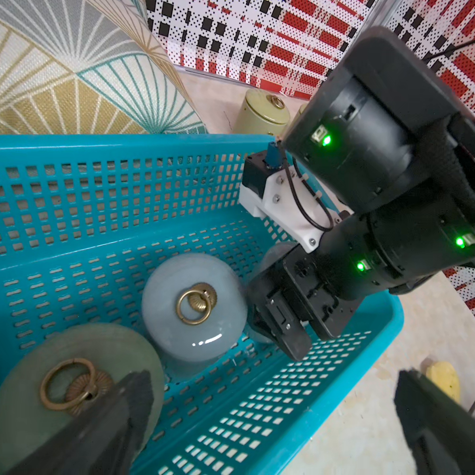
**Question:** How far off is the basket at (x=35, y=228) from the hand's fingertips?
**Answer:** Around 0.246 m

